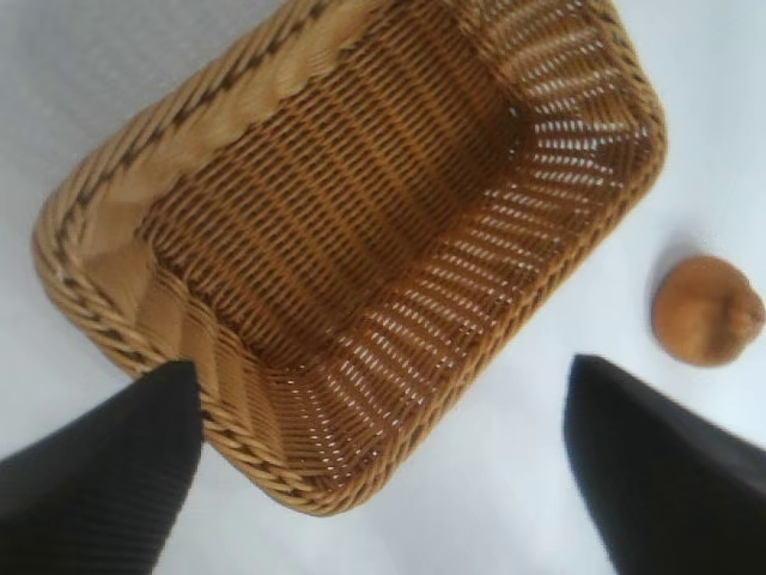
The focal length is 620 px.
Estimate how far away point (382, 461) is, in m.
0.288
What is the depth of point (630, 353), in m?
0.505
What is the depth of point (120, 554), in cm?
9.0
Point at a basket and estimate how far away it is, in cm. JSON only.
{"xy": [336, 221], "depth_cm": 35.5}
